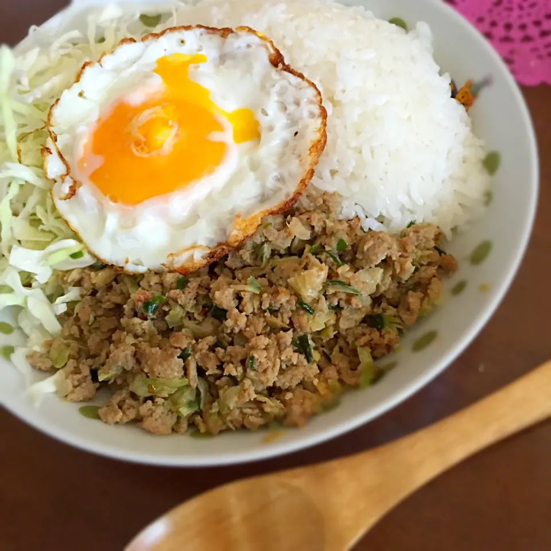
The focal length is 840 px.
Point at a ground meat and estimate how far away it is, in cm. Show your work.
Location: (249, 323)
Endpoints: (34, 367), (456, 263)
Span in pixels = √((456 - 34)² + (367 - 263)²) = 435 px
Physical span ≈ 15.1 cm
Distance from the camera = focal length · physical span / span in pixels = 840 · 15.1 / 435 = 29.2 cm
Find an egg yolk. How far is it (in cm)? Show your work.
Location: (163, 138)
Endpoints: (92, 181), (245, 108)
Span in pixels = √((245 - 92)² + (181 - 108)²) = 170 px
Physical span ≈ 6.3 cm
Distance from the camera = focal length · physical span / span in pixels = 840 · 6.3 / 170 = 31.1 cm
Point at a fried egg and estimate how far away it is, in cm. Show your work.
Location: (181, 145)
Endpoints: (54, 202), (314, 85)
Span in pixels = √((314 - 54)² + (202 - 85)²) = 285 px
Physical span ≈ 10.6 cm
Distance from the camera = focal length · physical span / span in pixels = 840 · 10.6 / 285 = 31.2 cm
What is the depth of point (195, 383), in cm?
28.5
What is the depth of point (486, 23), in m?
0.382
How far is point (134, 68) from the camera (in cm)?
32.6
